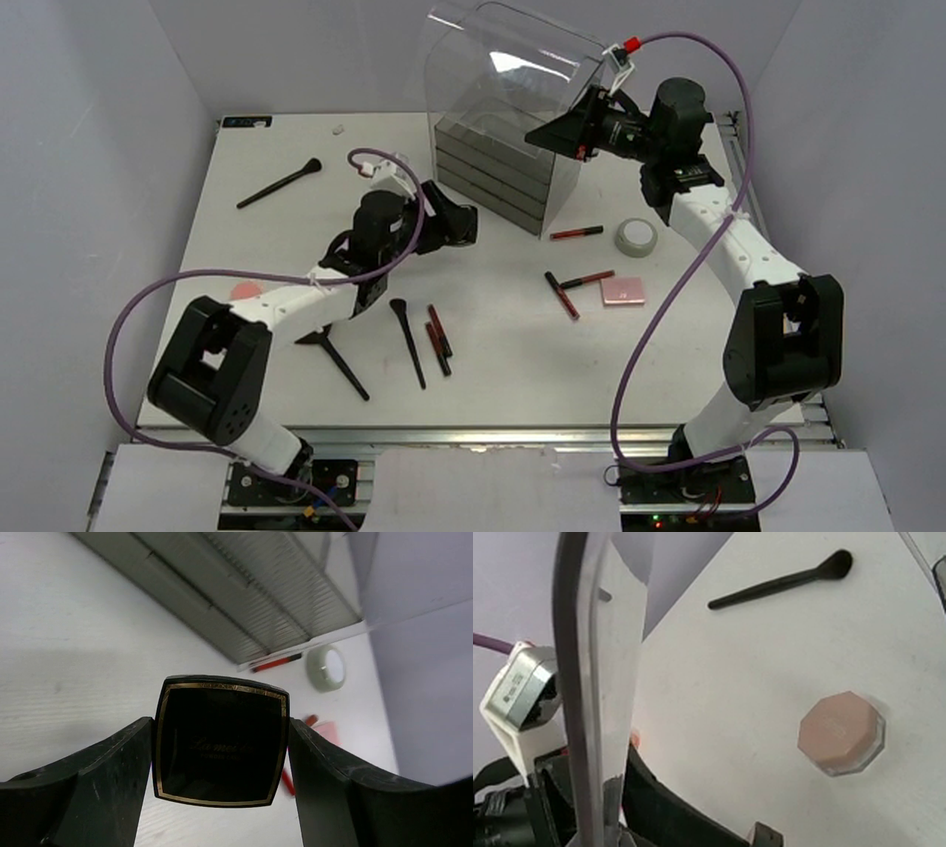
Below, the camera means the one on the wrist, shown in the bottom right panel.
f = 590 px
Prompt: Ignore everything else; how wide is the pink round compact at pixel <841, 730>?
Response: Approx. 6.6 cm.

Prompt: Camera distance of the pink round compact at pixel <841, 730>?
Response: Approx. 47.4 cm.

